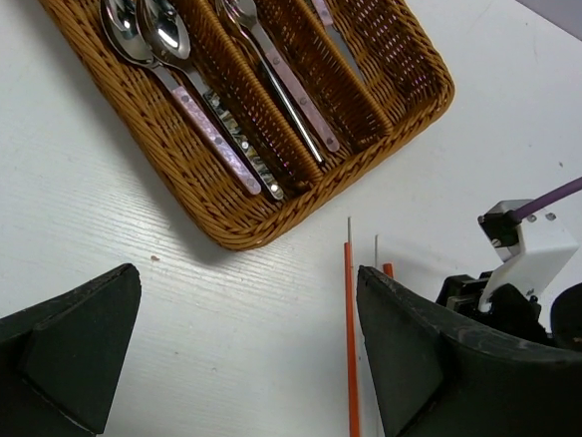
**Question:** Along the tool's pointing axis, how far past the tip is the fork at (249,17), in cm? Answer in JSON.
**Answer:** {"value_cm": 31.2}

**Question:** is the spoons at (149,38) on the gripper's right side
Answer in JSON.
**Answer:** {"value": false}

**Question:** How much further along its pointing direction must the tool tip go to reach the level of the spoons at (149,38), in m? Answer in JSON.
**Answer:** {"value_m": 0.250}

